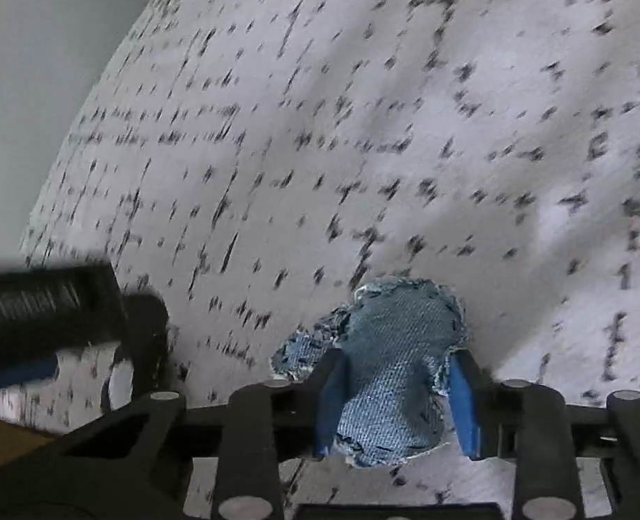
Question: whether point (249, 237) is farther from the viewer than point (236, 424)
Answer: Yes

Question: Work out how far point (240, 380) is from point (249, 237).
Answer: Roughly 6.8cm.

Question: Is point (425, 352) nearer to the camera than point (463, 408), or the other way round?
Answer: Going with point (463, 408).

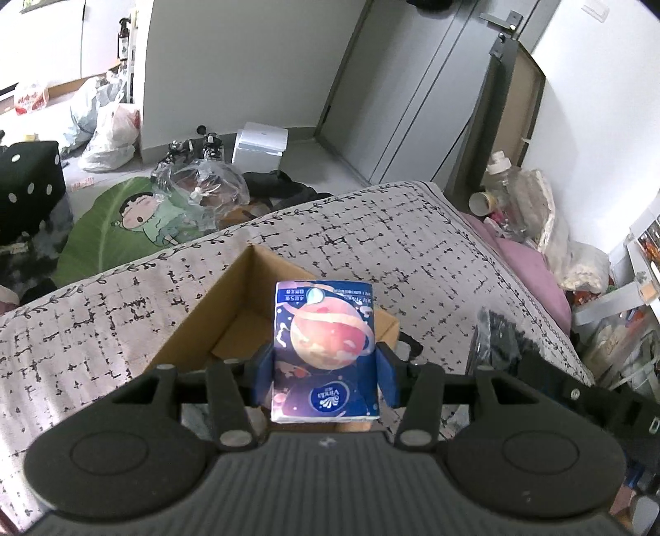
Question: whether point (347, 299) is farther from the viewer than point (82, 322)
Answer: No

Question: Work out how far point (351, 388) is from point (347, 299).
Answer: Roughly 4.4cm.

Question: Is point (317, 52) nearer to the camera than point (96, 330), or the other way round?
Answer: Going with point (96, 330).

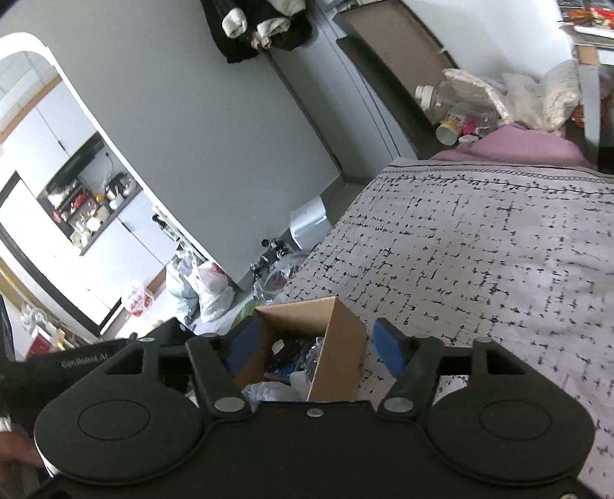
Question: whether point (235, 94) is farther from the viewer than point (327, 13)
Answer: Yes

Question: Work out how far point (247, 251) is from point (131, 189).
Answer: Roughly 144.0cm.

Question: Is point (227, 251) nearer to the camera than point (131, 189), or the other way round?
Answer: Going with point (227, 251).

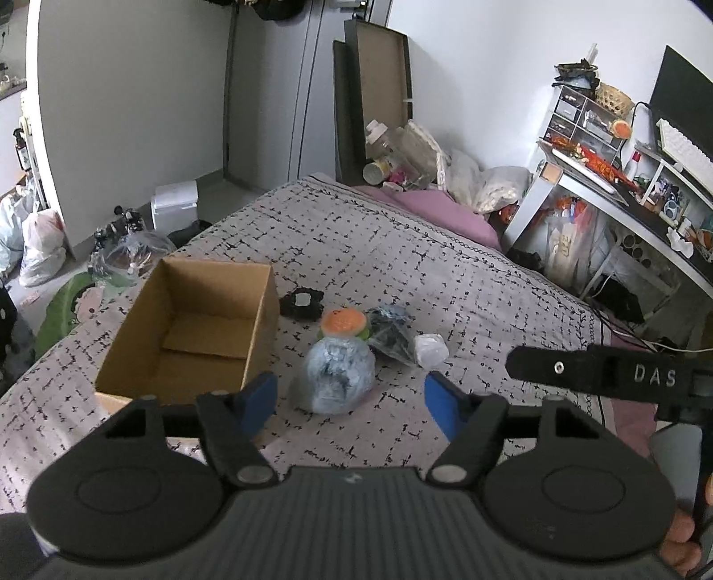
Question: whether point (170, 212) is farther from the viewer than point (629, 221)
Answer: Yes

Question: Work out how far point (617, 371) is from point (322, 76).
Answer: Roughly 133.8cm.

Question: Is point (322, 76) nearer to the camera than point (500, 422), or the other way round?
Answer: Going with point (500, 422).

